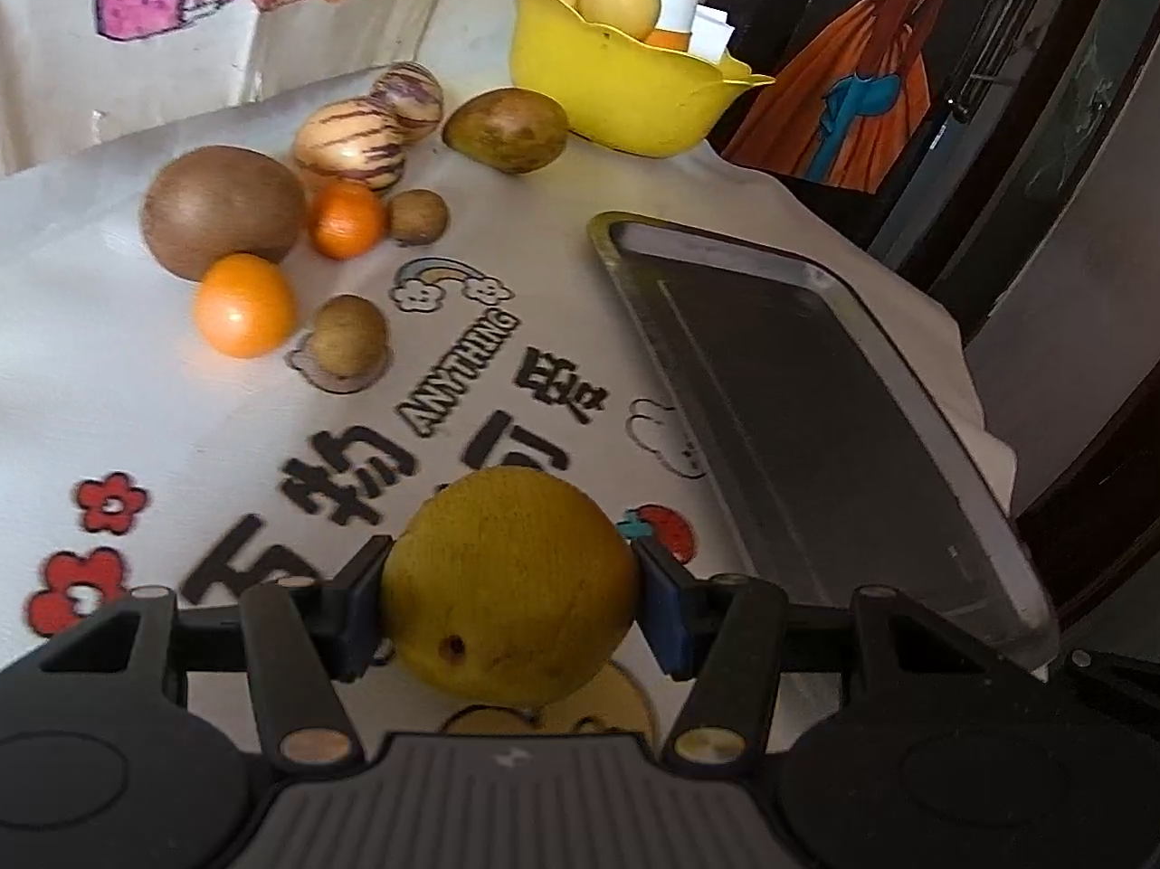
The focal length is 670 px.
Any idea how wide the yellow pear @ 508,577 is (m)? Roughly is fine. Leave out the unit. 0.05
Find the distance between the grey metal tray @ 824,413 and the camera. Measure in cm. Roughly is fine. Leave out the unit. 32
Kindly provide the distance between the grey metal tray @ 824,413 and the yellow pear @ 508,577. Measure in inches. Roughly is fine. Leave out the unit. 10
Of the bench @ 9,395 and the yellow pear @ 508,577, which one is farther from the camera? bench
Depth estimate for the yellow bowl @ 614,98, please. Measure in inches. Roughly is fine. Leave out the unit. 17
